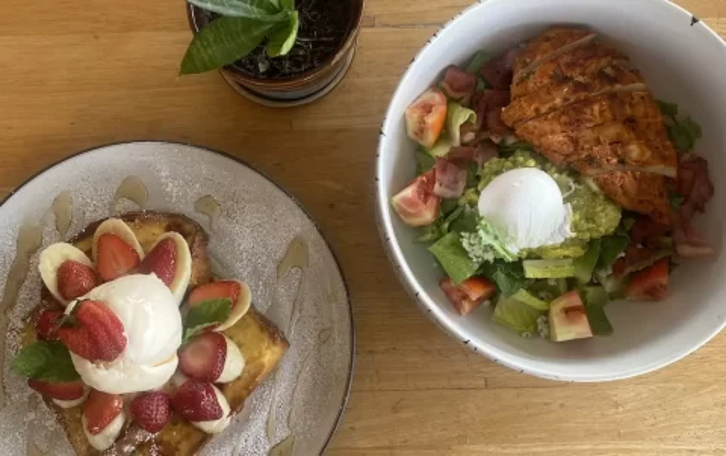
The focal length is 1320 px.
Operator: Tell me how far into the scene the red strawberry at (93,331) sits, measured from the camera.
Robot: About 82.8 centimeters.
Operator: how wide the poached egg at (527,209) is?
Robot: About 5.5 centimeters.
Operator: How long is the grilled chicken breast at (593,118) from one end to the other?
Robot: About 15.0 centimeters.
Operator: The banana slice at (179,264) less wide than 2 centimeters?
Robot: No.
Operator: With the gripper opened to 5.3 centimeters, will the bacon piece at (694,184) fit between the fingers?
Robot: Yes.
